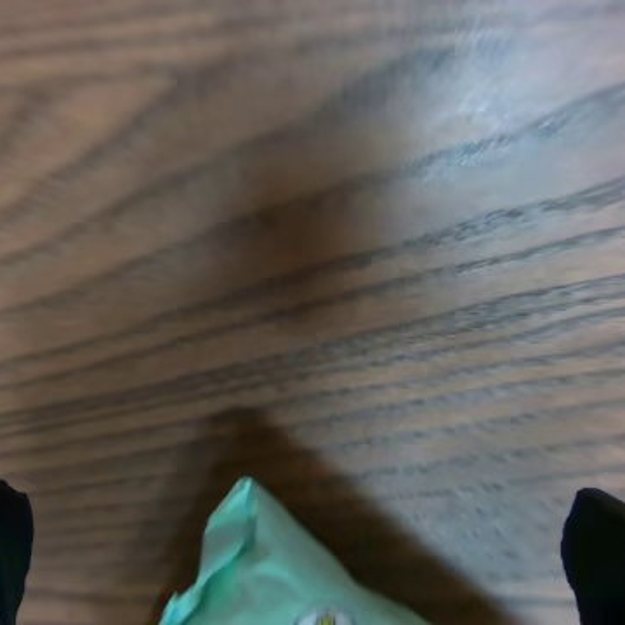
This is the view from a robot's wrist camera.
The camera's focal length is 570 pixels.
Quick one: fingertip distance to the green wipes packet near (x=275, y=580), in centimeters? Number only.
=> 2
